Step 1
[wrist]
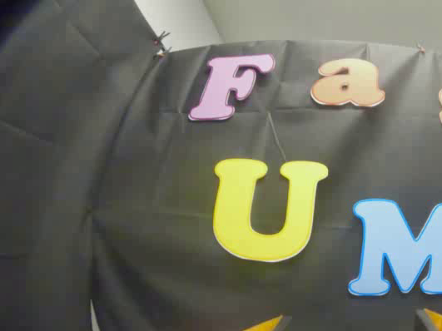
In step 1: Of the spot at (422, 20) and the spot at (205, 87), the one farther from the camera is the spot at (422, 20).
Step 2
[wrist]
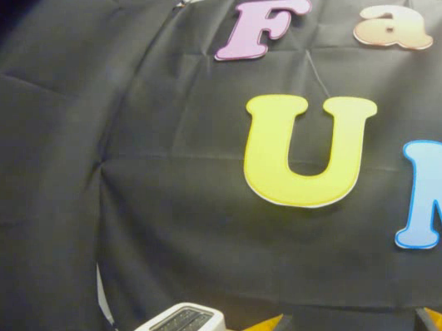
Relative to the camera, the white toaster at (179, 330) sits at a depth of 45 centimetres.
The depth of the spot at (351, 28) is 69 centimetres.
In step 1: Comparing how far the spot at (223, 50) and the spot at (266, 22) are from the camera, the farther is the spot at (266, 22).
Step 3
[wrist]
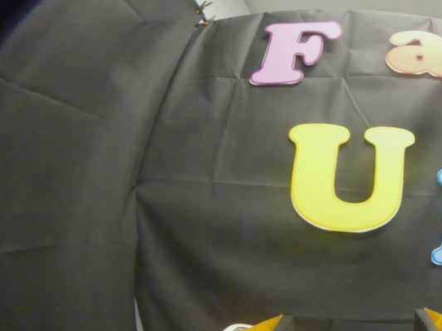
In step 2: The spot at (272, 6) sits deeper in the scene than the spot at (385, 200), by 31 centimetres.
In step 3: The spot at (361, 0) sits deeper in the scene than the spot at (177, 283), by 74 centimetres.
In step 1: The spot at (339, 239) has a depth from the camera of 64 centimetres.
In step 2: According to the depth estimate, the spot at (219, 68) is 84 centimetres from the camera.
